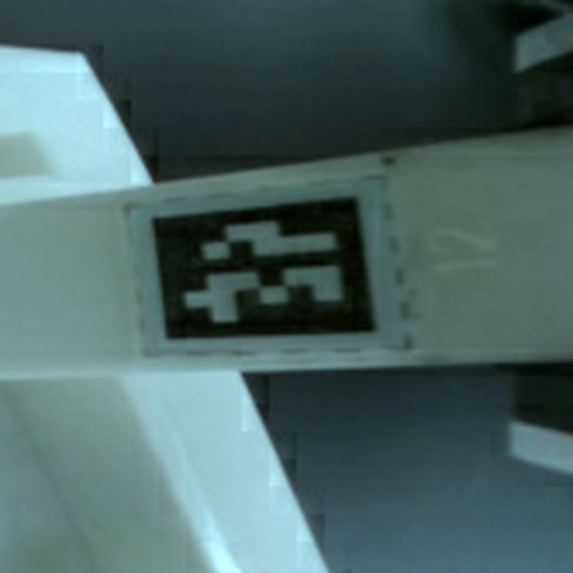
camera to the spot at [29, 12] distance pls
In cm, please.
17.5 cm

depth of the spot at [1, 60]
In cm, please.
13.0 cm

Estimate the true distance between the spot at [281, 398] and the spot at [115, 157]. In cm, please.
11.0 cm

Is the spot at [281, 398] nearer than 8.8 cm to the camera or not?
no

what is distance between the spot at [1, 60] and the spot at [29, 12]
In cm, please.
5.7 cm

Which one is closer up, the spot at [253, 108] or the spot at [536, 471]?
the spot at [253, 108]

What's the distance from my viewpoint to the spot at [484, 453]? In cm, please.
29.9 cm

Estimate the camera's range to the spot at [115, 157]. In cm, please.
14.4 cm

